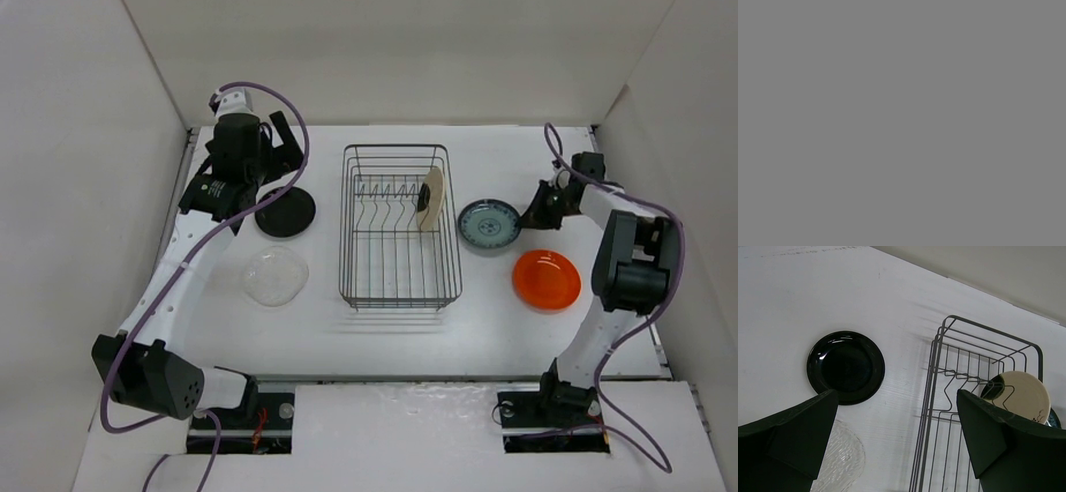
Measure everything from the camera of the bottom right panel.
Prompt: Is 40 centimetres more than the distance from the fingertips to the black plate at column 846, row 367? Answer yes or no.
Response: Yes

